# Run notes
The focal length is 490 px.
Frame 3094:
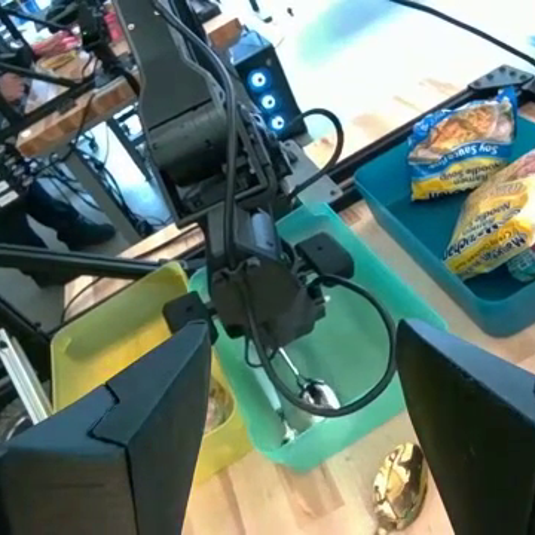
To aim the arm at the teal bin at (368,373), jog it 3.4 inches to the right and 8.1 inches down.
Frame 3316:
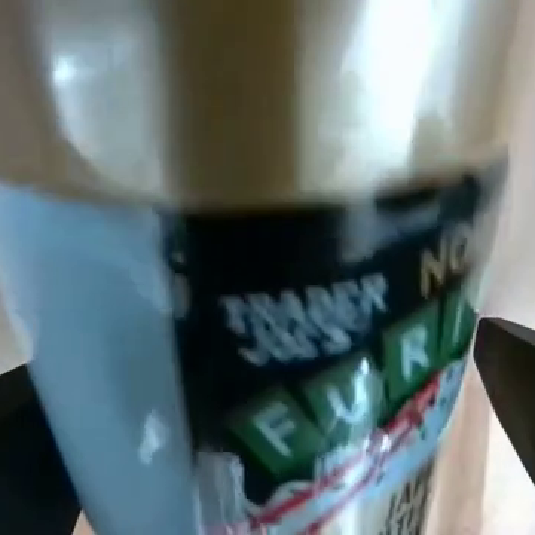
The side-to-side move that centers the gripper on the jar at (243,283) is 0.5 inches to the left.
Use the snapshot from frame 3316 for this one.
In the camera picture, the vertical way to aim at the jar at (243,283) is up.
